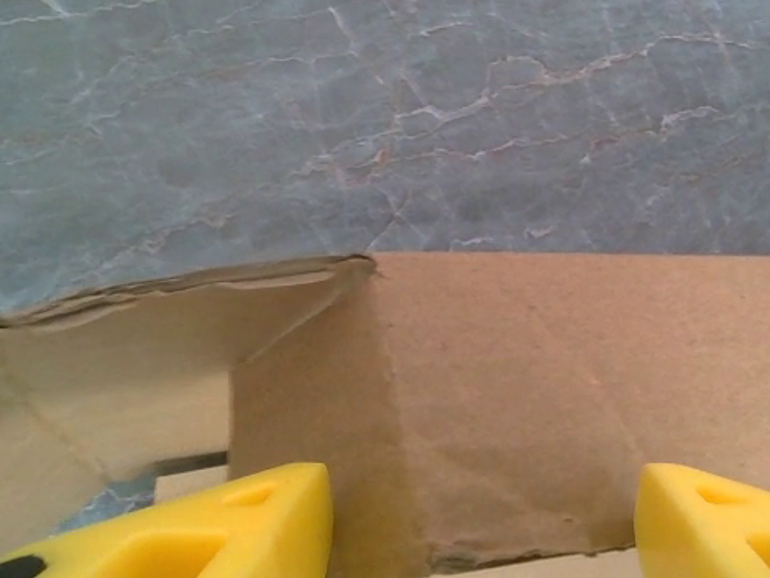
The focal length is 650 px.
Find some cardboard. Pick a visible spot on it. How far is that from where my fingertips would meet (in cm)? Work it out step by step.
Where the fingertips would meet: pixel (482, 493), depth ≈ 9.4 cm
Cardboard: pixel (485, 399), depth ≈ 9.8 cm
Ahead = object depth - fingertip depth = 9.8 - 9.4 = 0.4 cm
Right of the fingertips ≈ 0.0 cm
Down from the fingertips ≈ -1.3 cm
Total distance = sqrt(ahead^2 + right^2 + down^2) = sqrt(0.4^2 + 0.0^2 + (-1.3)^2) = 1.4 cm
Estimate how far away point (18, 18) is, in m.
0.226
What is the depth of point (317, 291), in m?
0.102
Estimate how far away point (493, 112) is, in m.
0.286
